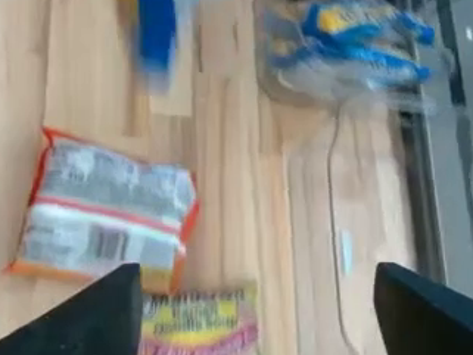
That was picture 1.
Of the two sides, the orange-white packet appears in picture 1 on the left.
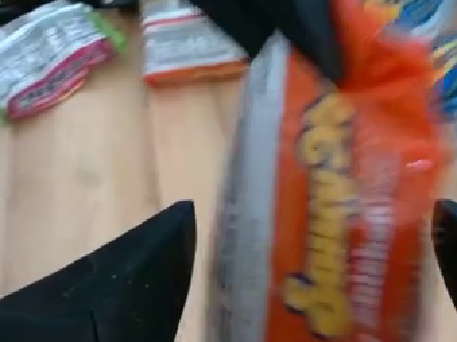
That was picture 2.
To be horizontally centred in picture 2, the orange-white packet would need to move left.
